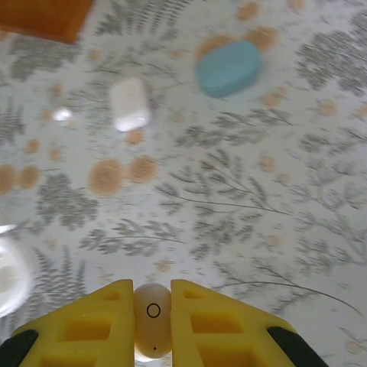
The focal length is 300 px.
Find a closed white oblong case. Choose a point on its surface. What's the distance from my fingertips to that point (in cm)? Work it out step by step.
Where the fingertips would meet: pixel (152, 297), depth ≈ 9.3 cm
Closed white oblong case: pixel (129, 103), depth ≈ 30.7 cm
Forward = object depth - fingertip depth = 30.7 - 9.3 = 21.4 cm
Right of the fingertips ≈ -2.0 cm
Down from the fingertips ≈ -11.8 cm
Straight-line distance = sqrt(forward^2 + right^2 + down^2) = sqrt(21.4^2 + (-2.0)^2 + (-11.8)^2) = 24.5 cm
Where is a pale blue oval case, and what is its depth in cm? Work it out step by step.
Location: (230, 67)
Edges: (198, 81), (261, 57)
Apparent size = sqrt((261 - 198)^2 + (81 - 57)^2) = 67 px
Real size ≈ 5.9 cm
Depth = focal length * real size / apparent size = 300 * 5.9 / 67 = 26.4 cm
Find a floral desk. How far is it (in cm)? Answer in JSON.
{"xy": [284, 191], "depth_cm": 25.3}
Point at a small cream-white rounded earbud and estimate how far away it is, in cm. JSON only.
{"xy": [152, 329], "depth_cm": 8.3}
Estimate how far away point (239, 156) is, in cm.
27.5
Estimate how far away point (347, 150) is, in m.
0.243
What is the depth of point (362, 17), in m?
0.265
